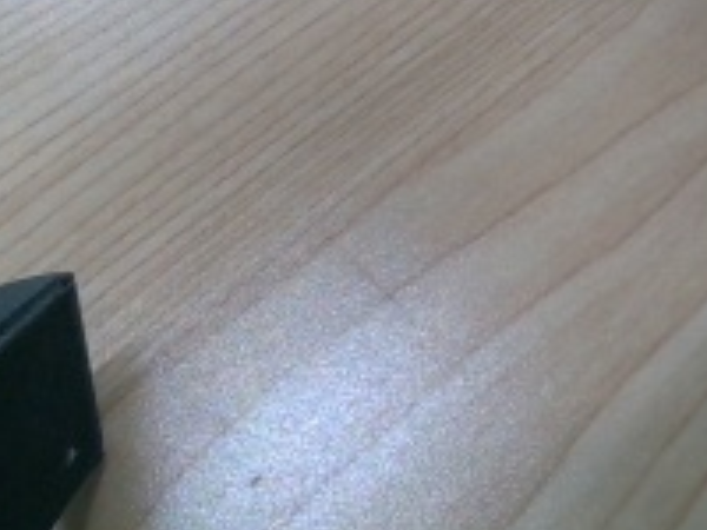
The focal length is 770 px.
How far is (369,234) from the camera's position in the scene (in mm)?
128

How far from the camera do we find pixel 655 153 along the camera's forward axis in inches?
5.18

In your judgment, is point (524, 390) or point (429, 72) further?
point (429, 72)

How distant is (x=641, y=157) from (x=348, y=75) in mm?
54

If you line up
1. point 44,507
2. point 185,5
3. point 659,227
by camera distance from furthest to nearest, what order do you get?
point 185,5
point 659,227
point 44,507

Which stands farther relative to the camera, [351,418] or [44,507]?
[351,418]

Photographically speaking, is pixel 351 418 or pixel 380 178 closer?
pixel 351 418

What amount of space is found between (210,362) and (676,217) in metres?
0.080

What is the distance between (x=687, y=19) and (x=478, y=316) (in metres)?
0.075

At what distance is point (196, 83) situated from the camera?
0.143 metres

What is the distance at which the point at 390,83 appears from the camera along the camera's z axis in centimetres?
14.0

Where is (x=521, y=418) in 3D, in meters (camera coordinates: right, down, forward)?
(0.025, 0.023, 0.110)

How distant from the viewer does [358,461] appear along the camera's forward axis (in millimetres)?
108

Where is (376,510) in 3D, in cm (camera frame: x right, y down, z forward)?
(0.3, 3.4, 10.6)

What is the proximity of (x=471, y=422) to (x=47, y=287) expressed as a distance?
0.060 m

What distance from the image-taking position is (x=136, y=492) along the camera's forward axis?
11.0 cm

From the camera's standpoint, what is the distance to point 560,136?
134 mm

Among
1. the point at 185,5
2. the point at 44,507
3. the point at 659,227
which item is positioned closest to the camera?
the point at 44,507

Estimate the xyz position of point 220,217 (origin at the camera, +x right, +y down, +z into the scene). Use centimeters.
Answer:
(-2.2, -0.8, 13.1)

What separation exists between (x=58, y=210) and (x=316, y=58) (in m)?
0.052

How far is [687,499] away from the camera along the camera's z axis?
4.02 inches

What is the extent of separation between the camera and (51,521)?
85 mm

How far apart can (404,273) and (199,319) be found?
0.033 m
